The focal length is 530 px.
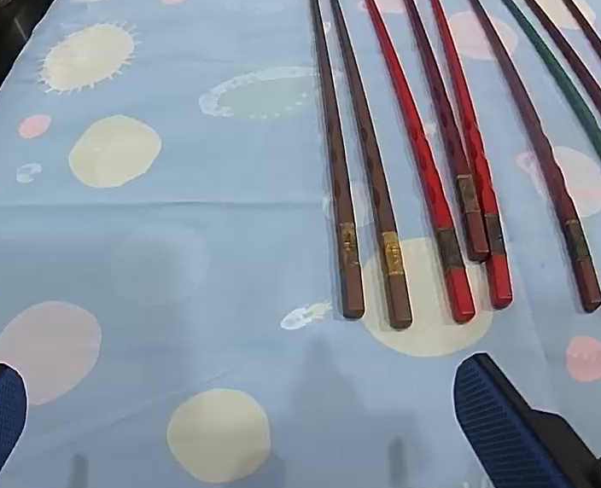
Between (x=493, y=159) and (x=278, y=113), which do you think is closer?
(x=493, y=159)

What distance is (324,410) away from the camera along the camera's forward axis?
17.7 cm

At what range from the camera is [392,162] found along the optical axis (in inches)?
9.25

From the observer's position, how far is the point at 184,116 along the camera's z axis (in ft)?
0.84

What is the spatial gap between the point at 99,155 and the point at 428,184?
158 mm

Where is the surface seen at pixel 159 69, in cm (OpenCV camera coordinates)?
(-7.9, -9.9, 27.9)

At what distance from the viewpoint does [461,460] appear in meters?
0.16

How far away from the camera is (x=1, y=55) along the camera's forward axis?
1.643 ft

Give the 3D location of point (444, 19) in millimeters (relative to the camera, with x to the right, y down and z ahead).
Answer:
(90, -133, 289)

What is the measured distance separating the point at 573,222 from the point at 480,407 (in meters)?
0.14

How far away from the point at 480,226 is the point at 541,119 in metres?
0.08

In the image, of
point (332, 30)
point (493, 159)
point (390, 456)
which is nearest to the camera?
point (390, 456)

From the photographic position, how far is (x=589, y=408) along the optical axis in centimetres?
16.9

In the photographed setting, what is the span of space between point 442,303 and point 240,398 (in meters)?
0.08

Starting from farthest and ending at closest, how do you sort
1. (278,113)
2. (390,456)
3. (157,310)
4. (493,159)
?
(278,113), (493,159), (157,310), (390,456)

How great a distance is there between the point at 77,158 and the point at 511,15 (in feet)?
0.90

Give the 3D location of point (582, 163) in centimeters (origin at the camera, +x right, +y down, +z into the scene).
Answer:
(14.0, -3.7, 23.0)

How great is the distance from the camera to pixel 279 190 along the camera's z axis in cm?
22.9

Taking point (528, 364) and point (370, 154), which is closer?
point (528, 364)

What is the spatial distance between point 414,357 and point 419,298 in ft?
0.08

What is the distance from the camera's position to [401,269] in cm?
20.2

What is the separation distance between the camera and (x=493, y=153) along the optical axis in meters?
0.23

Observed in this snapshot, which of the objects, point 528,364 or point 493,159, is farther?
point 493,159
